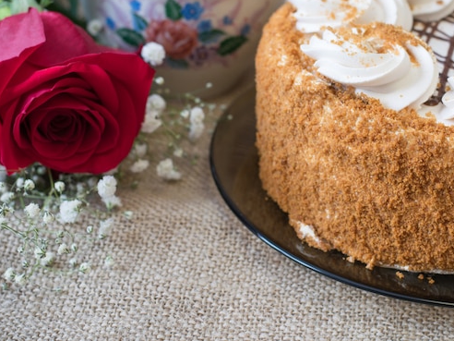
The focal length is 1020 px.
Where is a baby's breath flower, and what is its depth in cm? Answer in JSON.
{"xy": [196, 123], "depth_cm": 44.1}
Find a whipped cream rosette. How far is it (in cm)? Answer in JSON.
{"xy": [376, 63], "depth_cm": 36.6}
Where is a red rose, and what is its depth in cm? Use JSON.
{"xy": [57, 96], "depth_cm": 37.9}
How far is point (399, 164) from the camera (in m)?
0.354
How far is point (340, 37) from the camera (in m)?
0.377
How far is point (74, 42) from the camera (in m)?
0.390
